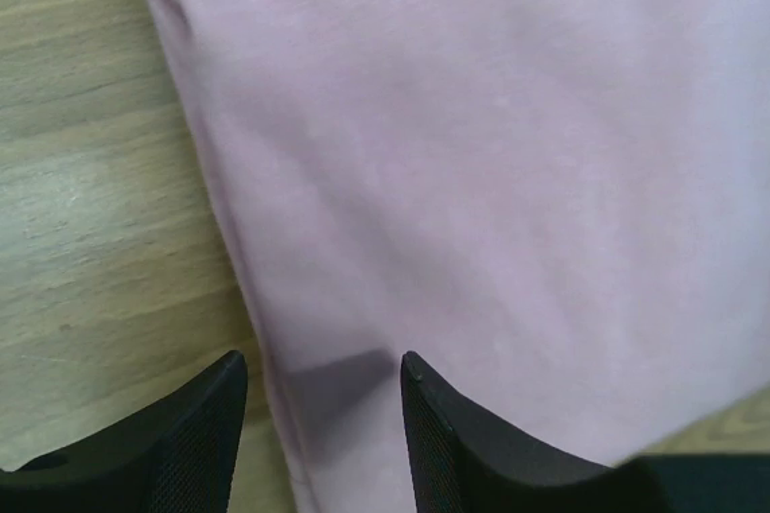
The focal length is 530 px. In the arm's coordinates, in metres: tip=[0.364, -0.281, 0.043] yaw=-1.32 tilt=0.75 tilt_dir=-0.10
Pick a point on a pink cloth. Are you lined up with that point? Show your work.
Pink cloth: at (493, 170)
Going straight down, the gripper lands at: (316, 359)
Offset right in the picture ≈ 0.056 m
Offset up in the picture ≈ 0.054 m
Picture right, in the arm's axes = (cos(yaw), sin(yaw)) = (cos(-1.32), sin(-1.32)) = (0.248, -0.969)
Picture up, in the arm's axes = (-sin(yaw), cos(yaw)) = (0.969, 0.248)
Move = offset right · picture right + offset up · picture up = 0.056 · (0.248, -0.969) + 0.054 · (0.969, 0.248) = (0.066, -0.041) m
Goal = tip + move = (0.364, -0.281) + (0.066, -0.041) = (0.430, -0.322) m
Length of the move = √(0.066² + (-0.041)²) = 0.078 m
Lined up (within 0.02 m)? 0.078 ≥ 0.02, so no
